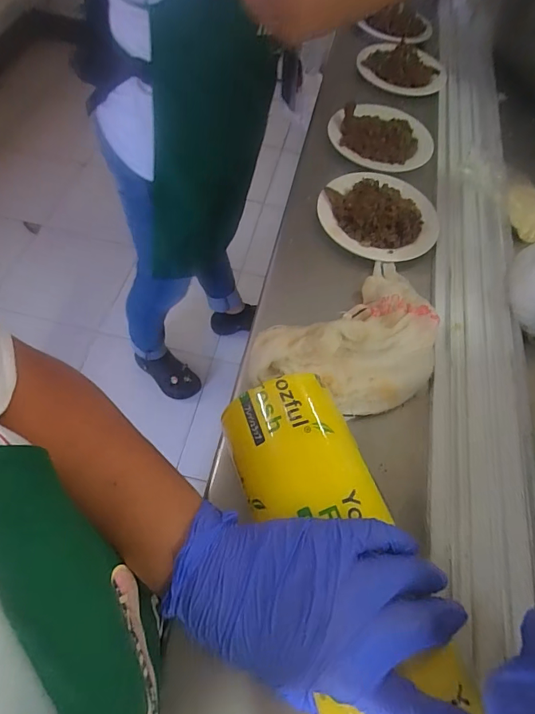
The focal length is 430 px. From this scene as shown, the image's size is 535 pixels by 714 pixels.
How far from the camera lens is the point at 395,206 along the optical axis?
1.678 feet

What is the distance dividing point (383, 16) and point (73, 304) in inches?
61.54

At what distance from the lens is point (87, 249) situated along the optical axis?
1785mm

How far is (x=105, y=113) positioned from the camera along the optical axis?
2.209ft

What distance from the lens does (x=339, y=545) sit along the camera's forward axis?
237mm

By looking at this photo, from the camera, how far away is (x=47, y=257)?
1797 mm

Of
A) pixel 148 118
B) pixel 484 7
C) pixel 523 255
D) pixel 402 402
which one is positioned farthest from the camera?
pixel 484 7

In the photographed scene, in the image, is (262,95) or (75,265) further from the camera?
(75,265)

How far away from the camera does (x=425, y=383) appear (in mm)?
415

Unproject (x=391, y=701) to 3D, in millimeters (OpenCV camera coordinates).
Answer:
(59, 163, 207)

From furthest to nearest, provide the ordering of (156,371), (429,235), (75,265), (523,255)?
(75,265)
(156,371)
(429,235)
(523,255)

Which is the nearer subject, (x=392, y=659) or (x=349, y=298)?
(x=392, y=659)

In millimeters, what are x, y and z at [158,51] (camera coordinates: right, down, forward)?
(-155, -436, 607)

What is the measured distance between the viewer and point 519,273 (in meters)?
0.46

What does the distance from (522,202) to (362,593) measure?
50.7cm

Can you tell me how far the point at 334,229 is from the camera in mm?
512

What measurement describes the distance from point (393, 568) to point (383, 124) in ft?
2.01

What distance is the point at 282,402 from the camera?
302mm

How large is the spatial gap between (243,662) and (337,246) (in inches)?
16.22

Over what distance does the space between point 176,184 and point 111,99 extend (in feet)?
0.53

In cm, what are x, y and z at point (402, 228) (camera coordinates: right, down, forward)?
(16.2, -15.4, 51.0)

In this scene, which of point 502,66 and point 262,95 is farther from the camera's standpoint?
point 502,66

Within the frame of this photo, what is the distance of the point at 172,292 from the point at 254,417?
800mm
